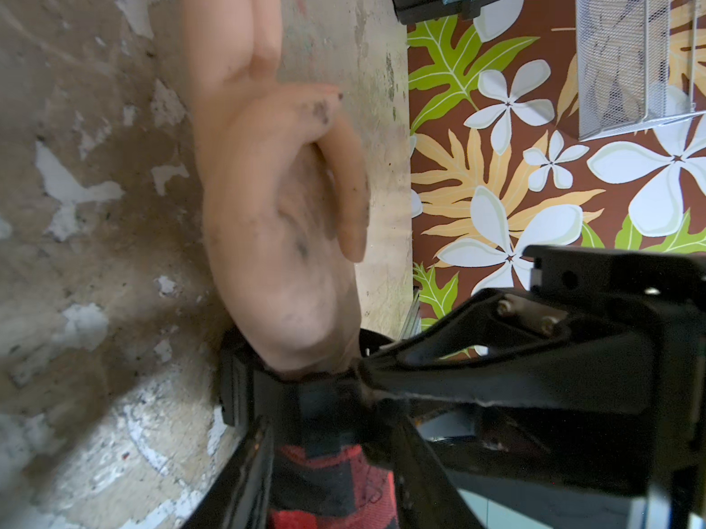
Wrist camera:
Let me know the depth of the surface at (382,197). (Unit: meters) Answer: 0.397 m.
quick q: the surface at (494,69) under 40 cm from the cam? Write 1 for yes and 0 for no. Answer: 0
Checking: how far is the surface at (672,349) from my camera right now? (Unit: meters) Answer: 0.091 m.
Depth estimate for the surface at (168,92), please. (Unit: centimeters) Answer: 10.5 cm.
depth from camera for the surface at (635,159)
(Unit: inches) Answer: 21.3 in.
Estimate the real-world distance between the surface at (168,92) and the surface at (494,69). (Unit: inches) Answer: 25.3 in.
